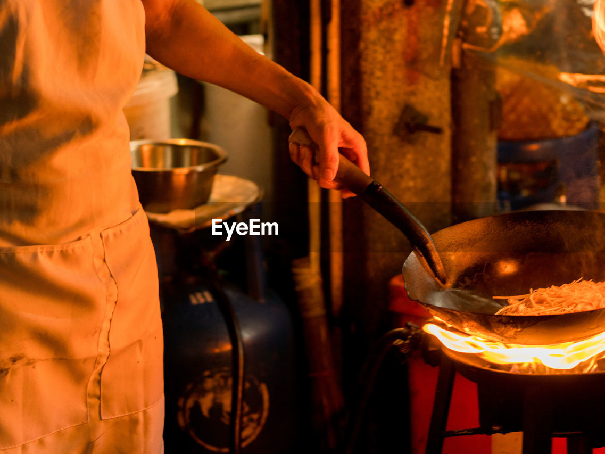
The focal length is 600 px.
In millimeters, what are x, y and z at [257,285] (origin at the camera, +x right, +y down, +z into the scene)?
(-204, 262, 2688)

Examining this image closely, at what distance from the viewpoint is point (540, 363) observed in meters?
1.44

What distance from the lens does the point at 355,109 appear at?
8.88ft

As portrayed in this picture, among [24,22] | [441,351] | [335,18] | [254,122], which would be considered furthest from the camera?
[254,122]

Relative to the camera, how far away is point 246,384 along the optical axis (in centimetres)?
254

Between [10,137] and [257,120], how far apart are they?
2.46 m

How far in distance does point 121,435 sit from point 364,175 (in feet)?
2.82

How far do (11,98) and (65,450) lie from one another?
0.76 m

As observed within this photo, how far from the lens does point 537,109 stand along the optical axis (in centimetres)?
404

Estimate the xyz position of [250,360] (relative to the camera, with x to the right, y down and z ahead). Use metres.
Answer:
(-0.22, 0.57, 2.55)

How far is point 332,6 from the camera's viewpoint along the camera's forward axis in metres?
2.66

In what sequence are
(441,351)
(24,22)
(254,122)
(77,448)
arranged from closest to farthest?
1. (24,22)
2. (77,448)
3. (441,351)
4. (254,122)

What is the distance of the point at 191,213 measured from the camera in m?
2.51

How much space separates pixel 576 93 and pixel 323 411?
1.91 meters

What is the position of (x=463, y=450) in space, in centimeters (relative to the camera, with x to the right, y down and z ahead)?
(60, 82, 220)

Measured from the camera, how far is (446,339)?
157cm

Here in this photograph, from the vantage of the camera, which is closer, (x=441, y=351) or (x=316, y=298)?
(x=441, y=351)

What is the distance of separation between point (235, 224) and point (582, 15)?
1.90 metres

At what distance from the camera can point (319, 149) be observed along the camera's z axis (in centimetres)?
149

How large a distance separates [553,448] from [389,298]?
2.55ft

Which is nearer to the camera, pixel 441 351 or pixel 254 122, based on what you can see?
pixel 441 351

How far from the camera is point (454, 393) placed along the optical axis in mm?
2186

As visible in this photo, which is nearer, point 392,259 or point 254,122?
point 392,259
